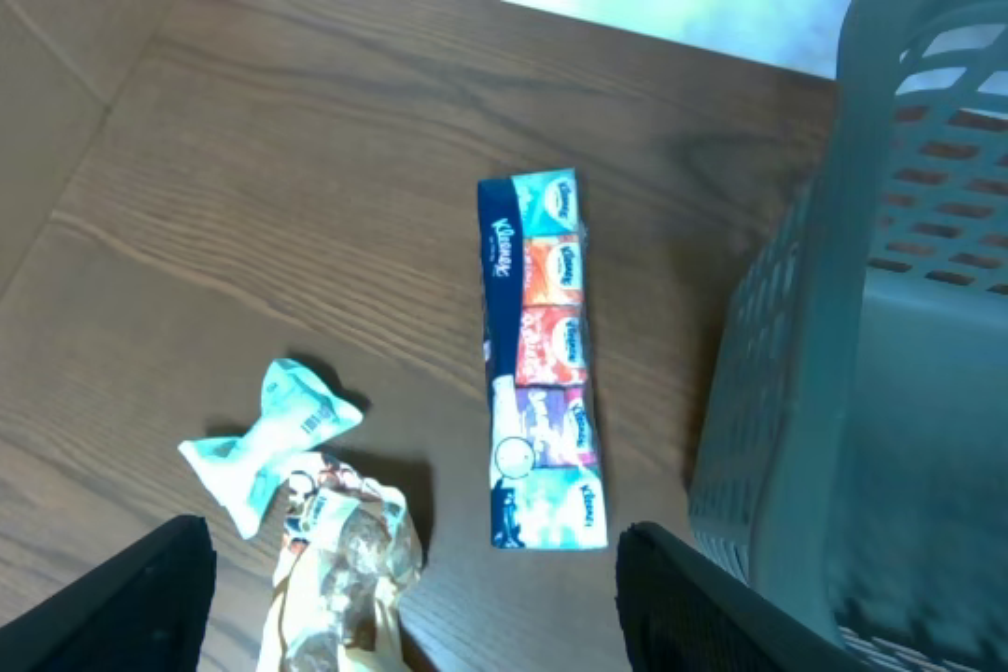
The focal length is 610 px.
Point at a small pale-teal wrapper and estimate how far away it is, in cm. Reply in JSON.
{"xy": [271, 439], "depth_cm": 44.5}
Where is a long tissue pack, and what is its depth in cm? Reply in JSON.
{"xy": [542, 364], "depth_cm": 41.0}
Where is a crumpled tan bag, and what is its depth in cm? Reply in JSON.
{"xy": [346, 579], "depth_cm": 41.5}
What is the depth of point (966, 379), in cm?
39.4
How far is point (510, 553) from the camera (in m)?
0.441
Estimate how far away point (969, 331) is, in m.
0.400
